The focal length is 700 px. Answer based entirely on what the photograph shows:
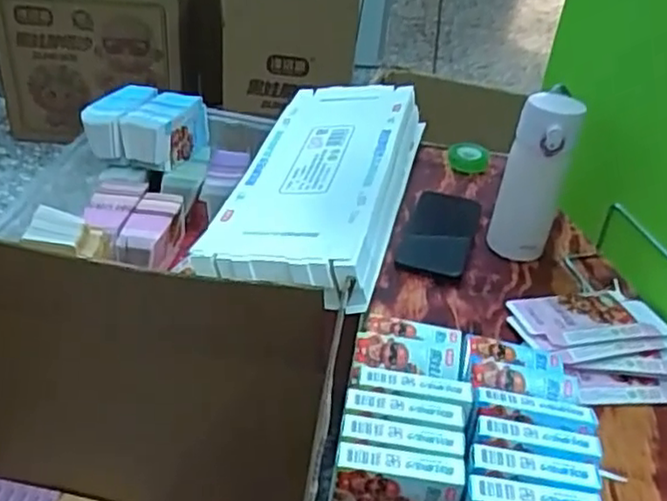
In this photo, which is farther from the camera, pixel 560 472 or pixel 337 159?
pixel 337 159

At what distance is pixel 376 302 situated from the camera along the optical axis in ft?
2.49

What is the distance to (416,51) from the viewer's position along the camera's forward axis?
2668 mm

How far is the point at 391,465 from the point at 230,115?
0.74m

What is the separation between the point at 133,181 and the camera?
3.392ft

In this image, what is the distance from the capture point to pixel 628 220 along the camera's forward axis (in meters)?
0.81

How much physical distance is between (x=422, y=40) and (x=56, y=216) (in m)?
2.17

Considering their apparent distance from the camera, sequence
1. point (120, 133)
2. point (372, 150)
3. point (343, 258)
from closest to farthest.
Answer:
point (343, 258) → point (372, 150) → point (120, 133)

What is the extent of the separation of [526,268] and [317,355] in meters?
0.26

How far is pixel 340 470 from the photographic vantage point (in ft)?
1.67

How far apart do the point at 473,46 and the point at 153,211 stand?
7.117 ft

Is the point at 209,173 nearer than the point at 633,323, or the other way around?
the point at 633,323

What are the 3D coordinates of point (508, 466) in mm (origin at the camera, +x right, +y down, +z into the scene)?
(128, 157, 516)

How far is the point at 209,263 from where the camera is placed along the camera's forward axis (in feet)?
2.47

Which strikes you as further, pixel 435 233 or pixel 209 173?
pixel 209 173

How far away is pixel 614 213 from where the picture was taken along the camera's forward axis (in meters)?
0.82

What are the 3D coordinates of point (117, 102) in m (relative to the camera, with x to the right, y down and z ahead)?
(-0.316, -0.216, 1.015)

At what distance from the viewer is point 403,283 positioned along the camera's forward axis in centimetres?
77.3

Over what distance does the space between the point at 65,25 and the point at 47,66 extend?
13.4 centimetres

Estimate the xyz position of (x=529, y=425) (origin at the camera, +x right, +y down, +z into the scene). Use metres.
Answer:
(0.151, 0.134, 0.546)

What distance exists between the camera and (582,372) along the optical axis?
0.68 metres

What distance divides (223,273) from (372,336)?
200 mm

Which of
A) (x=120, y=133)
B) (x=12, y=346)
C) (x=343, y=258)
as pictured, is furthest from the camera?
(x=120, y=133)
